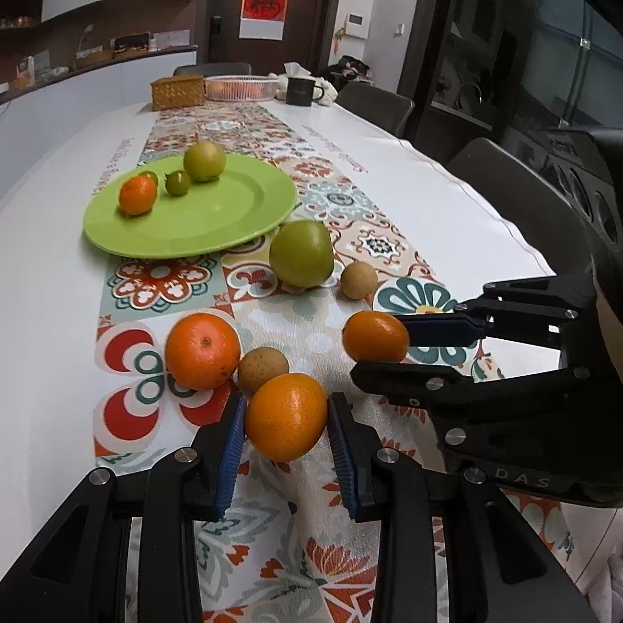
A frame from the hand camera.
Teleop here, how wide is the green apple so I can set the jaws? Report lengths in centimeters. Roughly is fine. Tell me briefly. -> roughly 4 cm
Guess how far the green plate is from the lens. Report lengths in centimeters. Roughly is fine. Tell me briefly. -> The camera is 26 cm from the green plate.
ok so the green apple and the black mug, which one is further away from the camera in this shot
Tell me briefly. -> the black mug
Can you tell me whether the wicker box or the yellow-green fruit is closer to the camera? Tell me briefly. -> The yellow-green fruit is in front.
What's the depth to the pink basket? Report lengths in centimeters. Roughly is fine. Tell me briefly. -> 66 cm, roughly.
